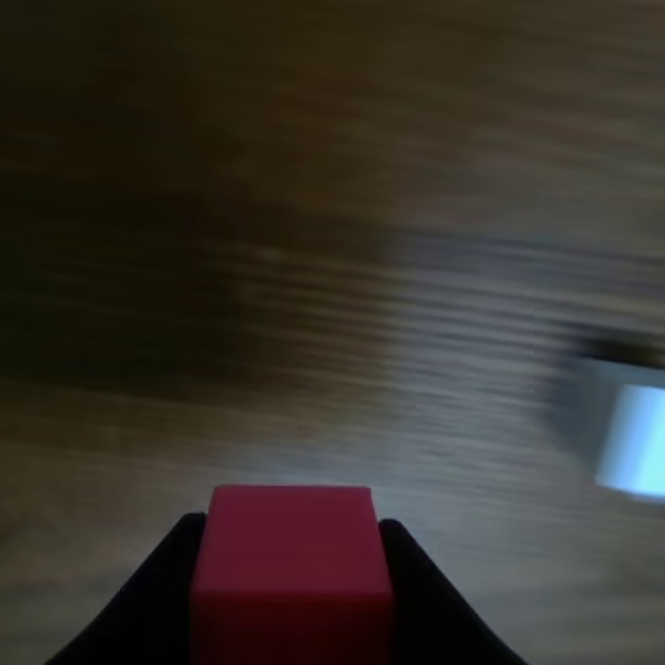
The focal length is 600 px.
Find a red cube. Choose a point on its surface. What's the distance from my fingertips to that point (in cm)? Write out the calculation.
Where the fingertips would meet: pixel (287, 554), depth ≈ 9.7 cm
Red cube: pixel (290, 588), depth ≈ 7.1 cm
Forward = object depth - fingertip depth = 7.1 - 9.7 = -2.6 cm
Right of the fingertips ≈ 0.0 cm
Down from the fingertips ≈ -0.5 cm
Distance = sqrt(forward^2 + right^2 + down^2) = sqrt((-2.6)^2 + 0.0^2 + (-0.5)^2) = 2.6 cm
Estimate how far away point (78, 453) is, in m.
0.15
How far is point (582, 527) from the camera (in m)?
0.16
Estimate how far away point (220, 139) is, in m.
0.14
